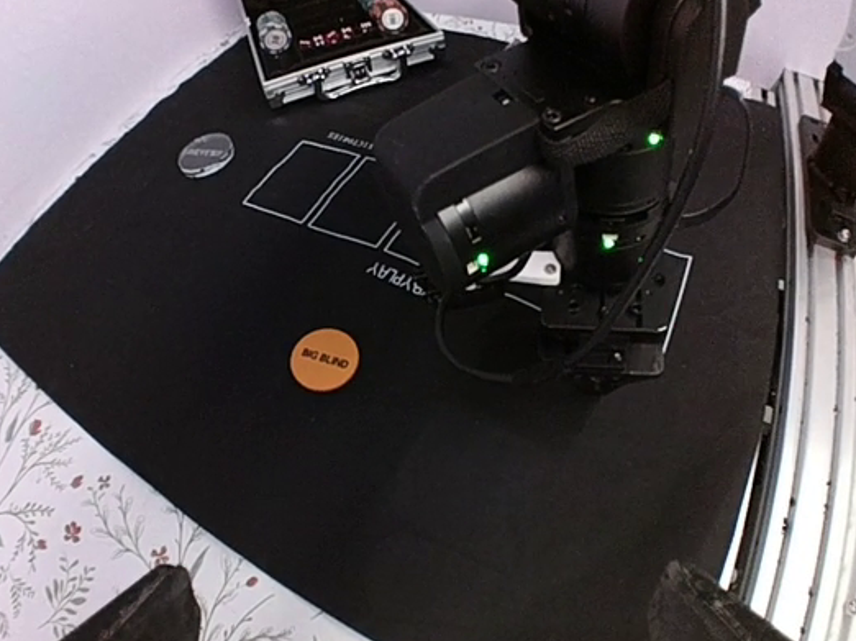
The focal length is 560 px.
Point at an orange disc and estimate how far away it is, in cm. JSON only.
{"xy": [323, 361], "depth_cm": 38.4}
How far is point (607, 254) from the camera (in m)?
0.246
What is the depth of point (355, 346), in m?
0.389
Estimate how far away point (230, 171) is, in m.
0.516
